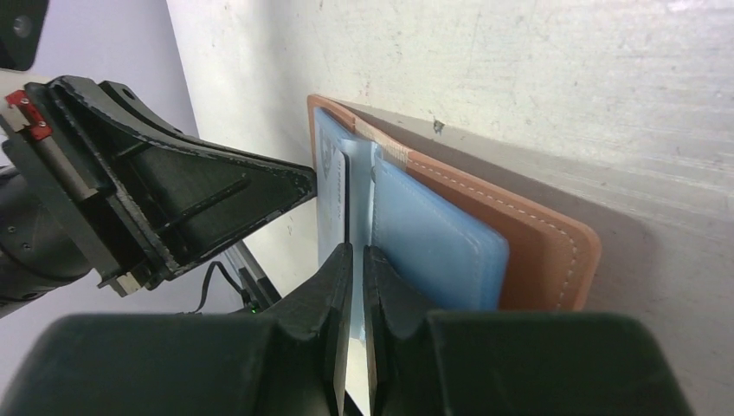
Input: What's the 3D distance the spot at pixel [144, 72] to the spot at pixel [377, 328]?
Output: Roughly 0.621m.
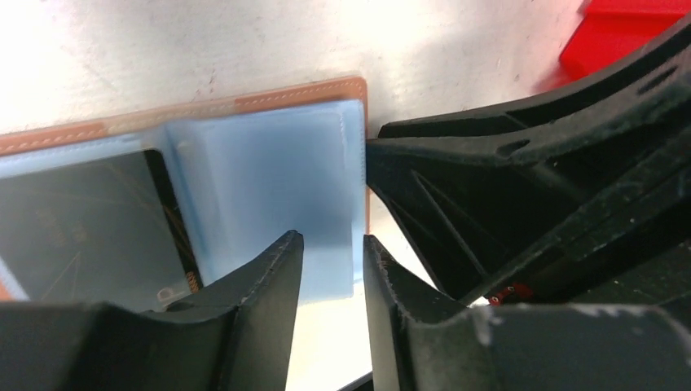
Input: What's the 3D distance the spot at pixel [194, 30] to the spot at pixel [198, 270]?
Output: Roughly 0.095m.
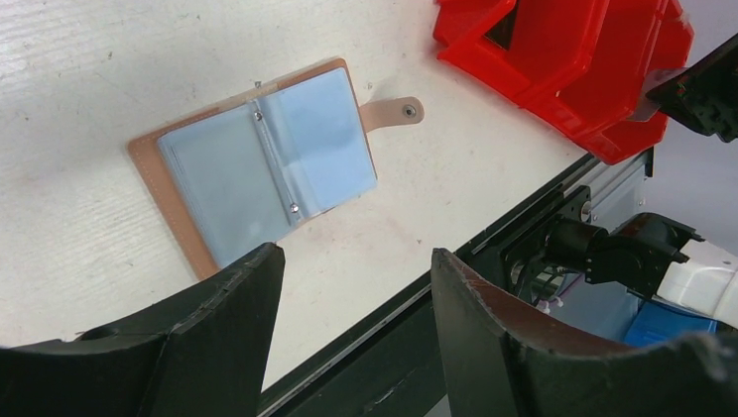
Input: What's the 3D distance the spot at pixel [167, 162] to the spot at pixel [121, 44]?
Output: Roughly 0.069m.
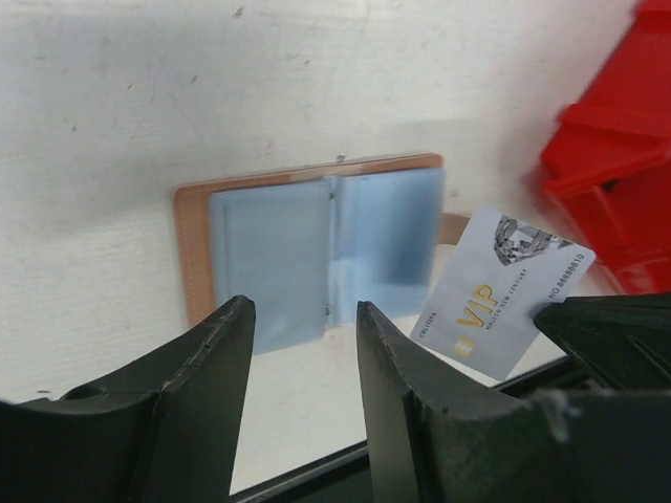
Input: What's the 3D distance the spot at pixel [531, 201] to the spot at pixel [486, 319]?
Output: Roughly 0.163m.
